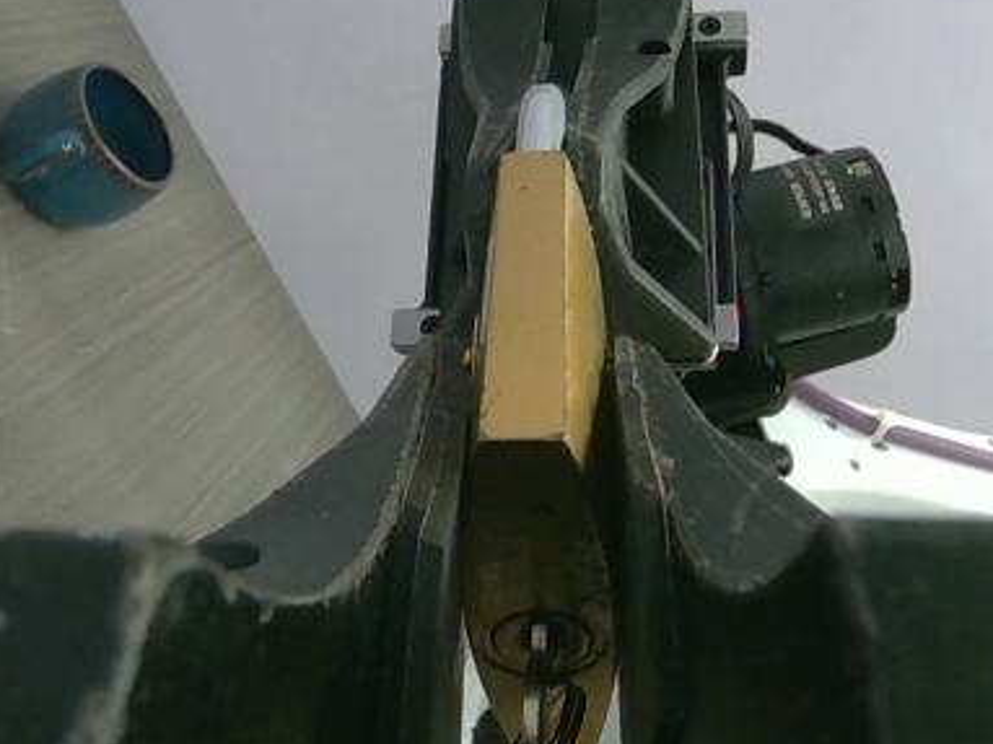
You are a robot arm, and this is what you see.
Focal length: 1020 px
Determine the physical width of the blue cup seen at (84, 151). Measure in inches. 3.8 inches
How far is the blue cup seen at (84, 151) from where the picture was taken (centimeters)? 53.3 centimeters
